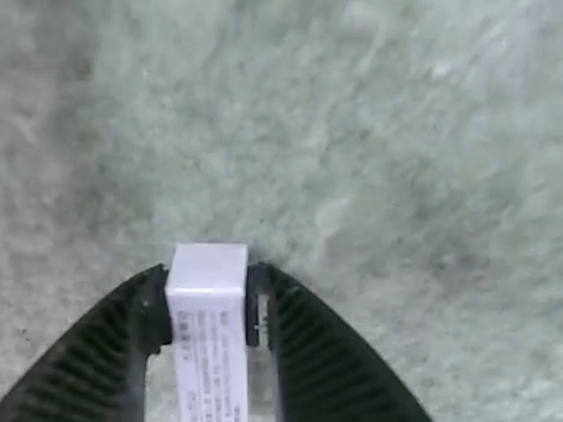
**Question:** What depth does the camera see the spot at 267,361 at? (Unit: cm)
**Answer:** Roughly 13.7 centimeters

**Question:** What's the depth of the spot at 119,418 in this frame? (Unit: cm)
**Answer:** Roughly 8.8 centimeters

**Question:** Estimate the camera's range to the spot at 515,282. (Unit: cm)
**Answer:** Roughly 13.0 centimeters

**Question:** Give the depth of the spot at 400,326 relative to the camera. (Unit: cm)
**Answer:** Roughly 13.6 centimeters

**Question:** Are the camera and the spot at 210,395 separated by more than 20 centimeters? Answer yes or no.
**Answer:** No

